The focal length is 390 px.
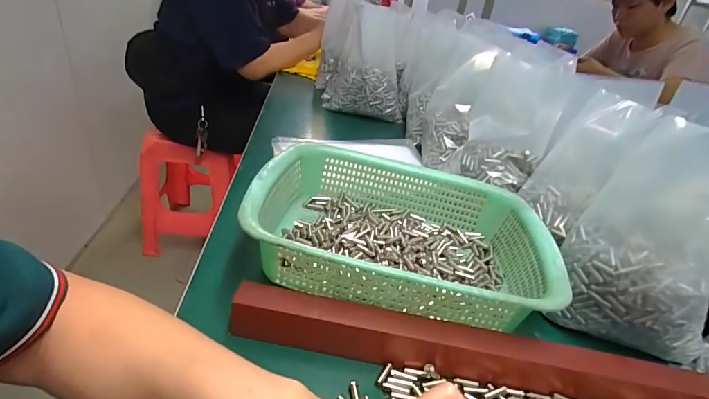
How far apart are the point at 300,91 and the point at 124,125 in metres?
0.73

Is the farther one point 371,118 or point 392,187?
point 371,118

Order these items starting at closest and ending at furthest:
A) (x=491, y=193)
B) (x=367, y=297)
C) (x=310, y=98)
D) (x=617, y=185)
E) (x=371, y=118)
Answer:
1. (x=367, y=297)
2. (x=617, y=185)
3. (x=491, y=193)
4. (x=371, y=118)
5. (x=310, y=98)

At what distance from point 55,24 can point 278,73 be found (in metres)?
0.71

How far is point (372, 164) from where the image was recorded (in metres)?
0.50

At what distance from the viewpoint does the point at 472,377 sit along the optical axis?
0.32 meters

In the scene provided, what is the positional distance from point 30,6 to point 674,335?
5.374 ft

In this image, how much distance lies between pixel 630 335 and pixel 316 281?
29.2cm

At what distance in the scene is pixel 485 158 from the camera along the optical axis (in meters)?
0.53

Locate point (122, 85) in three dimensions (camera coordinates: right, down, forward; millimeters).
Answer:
(-729, -359, 1226)

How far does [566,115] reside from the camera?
19.55 inches

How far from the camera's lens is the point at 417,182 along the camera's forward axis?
1.616ft

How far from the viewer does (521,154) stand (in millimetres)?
519

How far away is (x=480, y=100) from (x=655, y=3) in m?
0.93

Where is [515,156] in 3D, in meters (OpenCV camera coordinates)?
(0.216, -0.057, 0.524)

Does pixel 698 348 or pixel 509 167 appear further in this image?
pixel 509 167

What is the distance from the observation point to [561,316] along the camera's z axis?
1.268ft

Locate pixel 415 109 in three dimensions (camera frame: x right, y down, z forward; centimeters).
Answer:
(12.1, -18.0, 77.6)

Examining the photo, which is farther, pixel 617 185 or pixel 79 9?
pixel 79 9

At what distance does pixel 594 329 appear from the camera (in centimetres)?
37.1

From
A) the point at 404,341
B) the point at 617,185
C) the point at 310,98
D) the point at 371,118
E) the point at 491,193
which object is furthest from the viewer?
the point at 310,98

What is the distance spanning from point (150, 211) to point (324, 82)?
0.83 meters

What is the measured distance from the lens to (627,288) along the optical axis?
1.105 feet
